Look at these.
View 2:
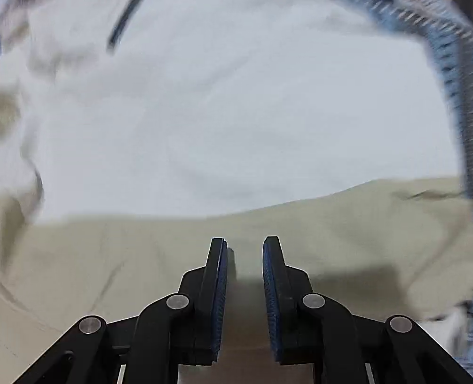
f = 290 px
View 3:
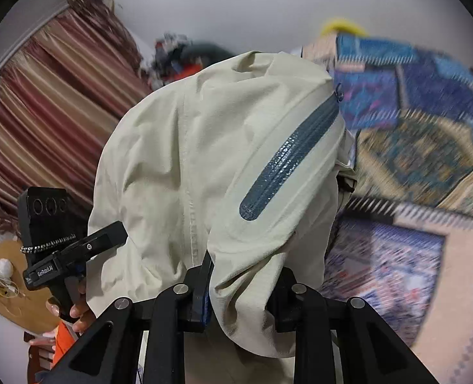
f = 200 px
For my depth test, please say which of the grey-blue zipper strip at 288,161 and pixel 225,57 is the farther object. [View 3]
pixel 225,57

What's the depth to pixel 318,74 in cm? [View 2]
17.2

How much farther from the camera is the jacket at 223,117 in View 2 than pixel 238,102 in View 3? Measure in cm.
5.1

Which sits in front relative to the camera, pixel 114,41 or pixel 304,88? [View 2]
pixel 304,88

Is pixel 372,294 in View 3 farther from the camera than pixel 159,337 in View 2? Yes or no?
Yes.

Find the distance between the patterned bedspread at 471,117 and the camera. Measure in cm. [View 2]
18.7

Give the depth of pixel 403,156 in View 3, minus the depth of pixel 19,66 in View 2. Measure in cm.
-3.9

